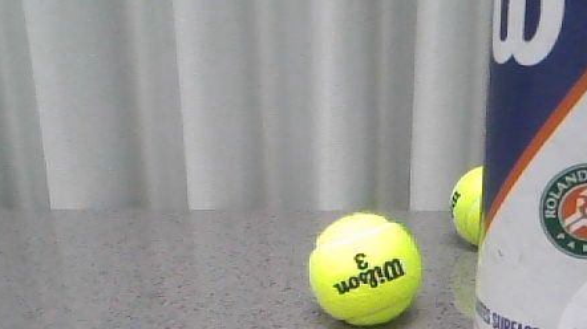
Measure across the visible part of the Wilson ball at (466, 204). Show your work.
Real span ≈ 5.6 cm
Edges: (465, 239), (467, 171)
Span in the image = √((467 − 465)² + (239 − 171)²) = 68 px
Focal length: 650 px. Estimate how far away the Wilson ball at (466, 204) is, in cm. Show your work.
Distance from the camera = focal length × real span / span in the image = 650 × 5.6 / 68 = 53.5 cm
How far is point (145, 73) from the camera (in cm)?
64.9
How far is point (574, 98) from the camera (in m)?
0.196
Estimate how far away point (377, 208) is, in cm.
68.8
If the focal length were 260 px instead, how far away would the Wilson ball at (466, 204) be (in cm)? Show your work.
Distance from the camera = focal length × real span / span in the image = 260 × 5.6 / 68 = 21.4 cm
